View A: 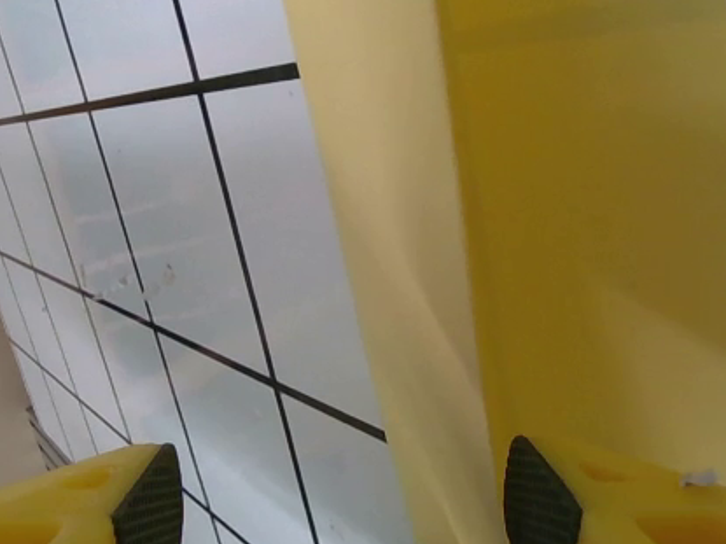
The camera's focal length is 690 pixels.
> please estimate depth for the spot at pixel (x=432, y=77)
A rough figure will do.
13cm
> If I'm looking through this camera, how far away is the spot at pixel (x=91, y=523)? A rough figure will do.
7cm
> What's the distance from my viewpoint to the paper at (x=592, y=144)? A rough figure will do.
11cm
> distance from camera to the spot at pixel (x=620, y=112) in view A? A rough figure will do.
11cm
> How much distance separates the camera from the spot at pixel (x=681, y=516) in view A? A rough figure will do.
7cm
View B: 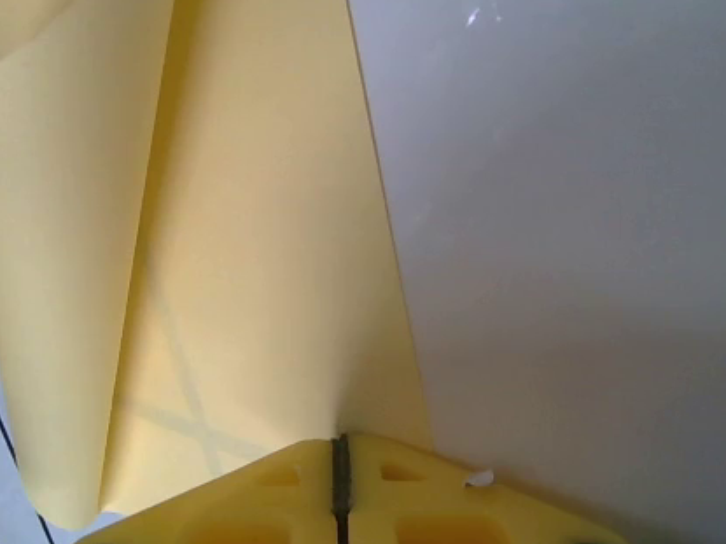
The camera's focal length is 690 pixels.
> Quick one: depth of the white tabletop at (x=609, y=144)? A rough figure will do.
6cm
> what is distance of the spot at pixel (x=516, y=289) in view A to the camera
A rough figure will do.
13cm
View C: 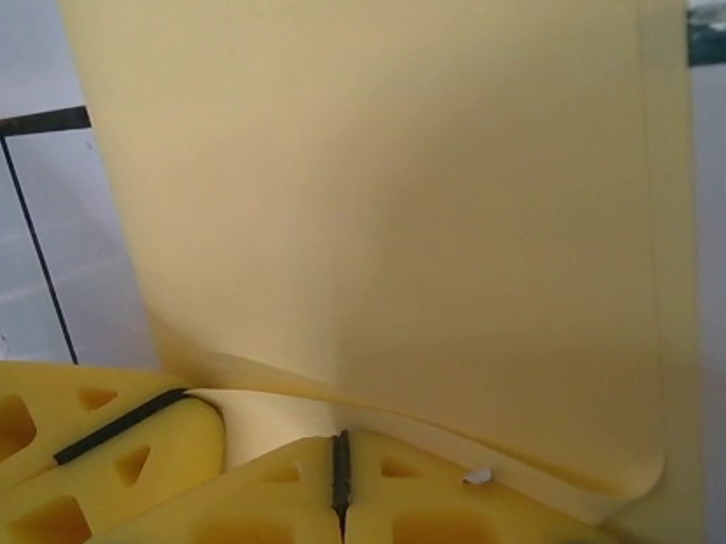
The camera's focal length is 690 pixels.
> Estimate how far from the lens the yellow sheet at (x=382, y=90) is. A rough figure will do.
7cm
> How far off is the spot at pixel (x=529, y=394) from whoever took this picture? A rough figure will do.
7cm
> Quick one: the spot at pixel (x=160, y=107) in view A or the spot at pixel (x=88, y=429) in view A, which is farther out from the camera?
the spot at pixel (x=88, y=429) in view A
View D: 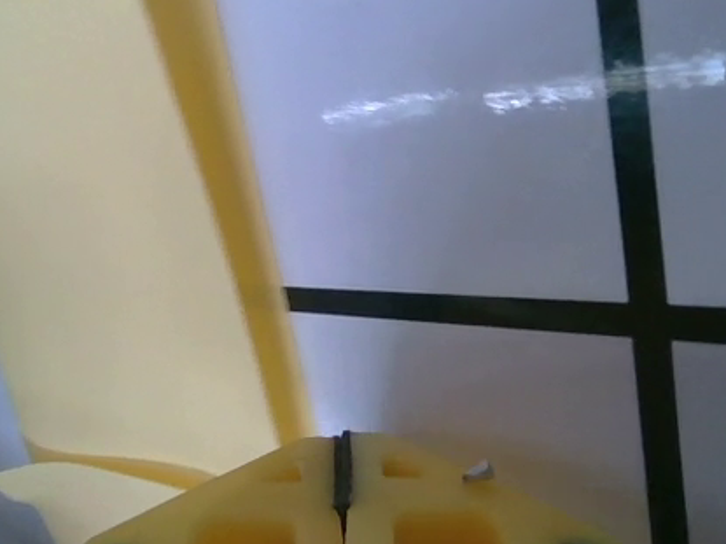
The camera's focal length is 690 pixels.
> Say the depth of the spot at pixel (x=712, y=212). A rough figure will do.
7cm
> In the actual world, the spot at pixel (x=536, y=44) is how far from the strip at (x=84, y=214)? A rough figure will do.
9cm
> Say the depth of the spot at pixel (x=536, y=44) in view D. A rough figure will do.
7cm
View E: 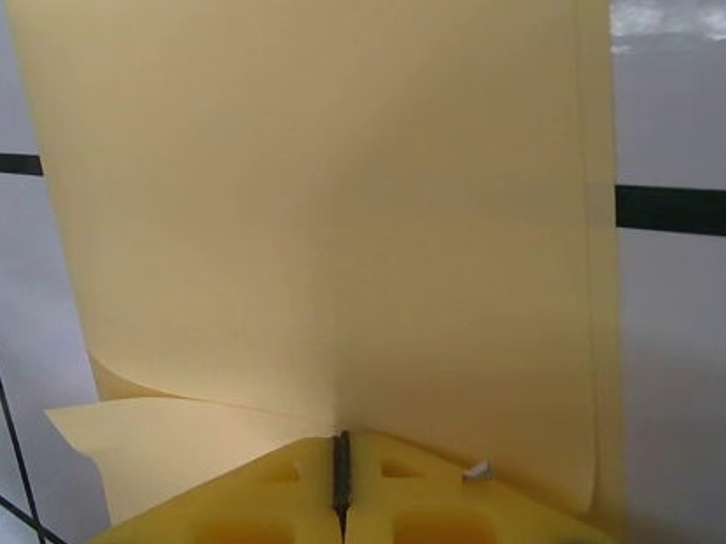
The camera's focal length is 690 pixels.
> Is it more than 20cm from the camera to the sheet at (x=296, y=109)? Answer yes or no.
no
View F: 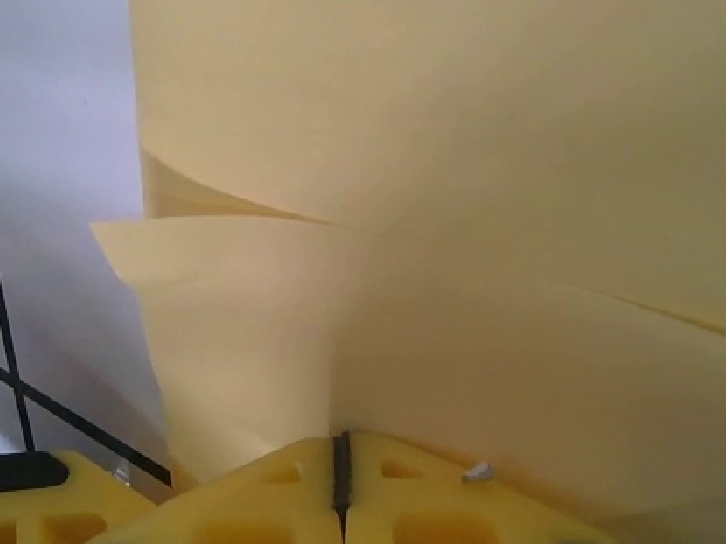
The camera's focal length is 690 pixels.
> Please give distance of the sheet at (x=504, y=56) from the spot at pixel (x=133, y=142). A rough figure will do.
6cm
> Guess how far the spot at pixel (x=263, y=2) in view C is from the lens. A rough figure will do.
8cm
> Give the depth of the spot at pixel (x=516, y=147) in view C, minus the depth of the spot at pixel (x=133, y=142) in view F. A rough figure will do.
-4cm
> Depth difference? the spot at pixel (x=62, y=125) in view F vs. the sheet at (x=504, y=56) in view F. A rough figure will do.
4cm
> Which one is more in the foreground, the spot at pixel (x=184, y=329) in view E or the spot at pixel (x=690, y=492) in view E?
the spot at pixel (x=690, y=492) in view E
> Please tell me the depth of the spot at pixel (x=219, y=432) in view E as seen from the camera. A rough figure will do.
11cm
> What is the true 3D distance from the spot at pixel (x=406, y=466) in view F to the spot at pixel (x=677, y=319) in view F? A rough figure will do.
3cm
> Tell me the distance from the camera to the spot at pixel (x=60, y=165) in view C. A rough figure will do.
13cm
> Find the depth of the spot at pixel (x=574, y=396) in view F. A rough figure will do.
7cm
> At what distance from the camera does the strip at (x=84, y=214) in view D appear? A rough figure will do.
13cm
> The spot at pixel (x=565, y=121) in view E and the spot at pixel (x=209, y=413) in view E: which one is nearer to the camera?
the spot at pixel (x=565, y=121) in view E
